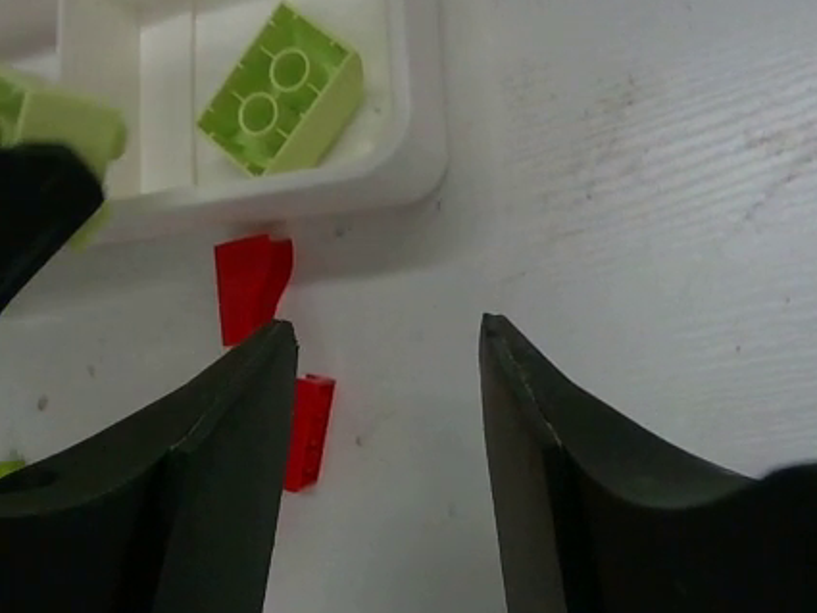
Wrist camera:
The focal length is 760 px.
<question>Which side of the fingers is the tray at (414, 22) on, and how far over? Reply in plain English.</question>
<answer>Maybe 0.6 cm right.</answer>
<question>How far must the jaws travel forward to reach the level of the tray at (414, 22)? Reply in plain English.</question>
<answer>The tray at (414, 22) is 8.0 cm ahead.</answer>
